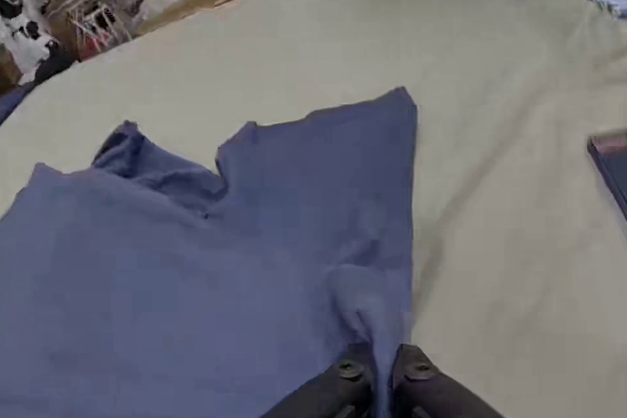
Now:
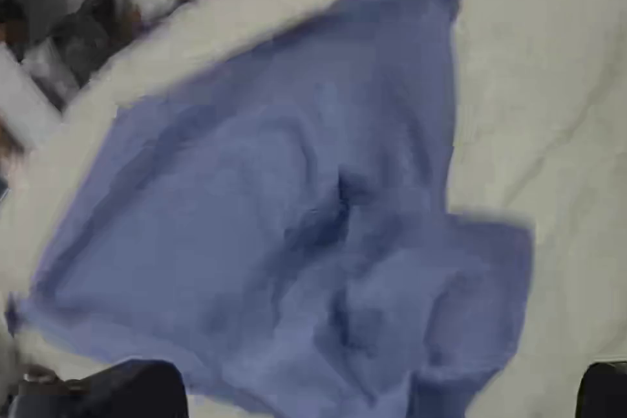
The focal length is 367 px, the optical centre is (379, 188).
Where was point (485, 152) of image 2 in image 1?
out of view
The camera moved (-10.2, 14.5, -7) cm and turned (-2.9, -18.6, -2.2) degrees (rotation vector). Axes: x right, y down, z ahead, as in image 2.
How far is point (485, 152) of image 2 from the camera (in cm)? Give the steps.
Same point in image 1: out of view, so can't triangulate
Estimated depth ≈ 28.2 cm
